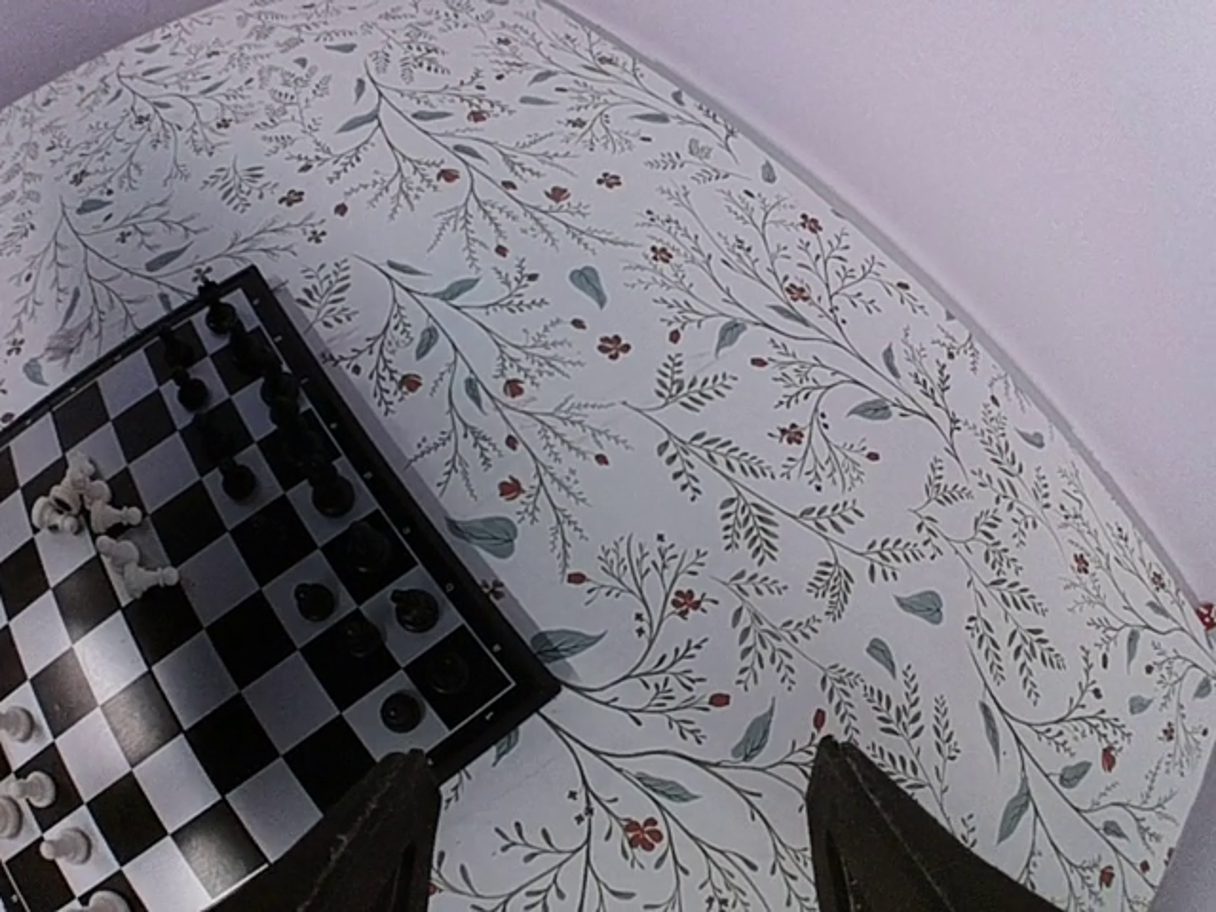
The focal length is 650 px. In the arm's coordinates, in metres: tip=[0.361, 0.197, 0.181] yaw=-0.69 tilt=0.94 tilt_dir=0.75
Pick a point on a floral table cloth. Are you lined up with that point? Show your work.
Floral table cloth: pixel (779, 517)
Going straight down, the gripper lands at: (547, 773)
Error right in the picture: about 0.114 m
Error up in the picture: about 0.119 m
Picture right, in the arm's axes = (cos(yaw), sin(yaw)) = (cos(-0.69), sin(-0.69)) = (0.771, -0.637)
Picture up, in the arm's axes = (-sin(yaw), cos(yaw)) = (0.637, 0.771)
Move = error right * picture right + error up * picture up = 0.114 * (0.771, -0.637) + 0.119 * (0.637, 0.771) = (0.164, 0.019) m
Target = tip + move = (0.361, 0.197) + (0.164, 0.019) = (0.525, 0.216) m
Distance to move = sqrt(0.164^2 + 0.019^2) = 0.165 m
Lined up (within 0.02 m)? 0.165 >= 0.02, so no
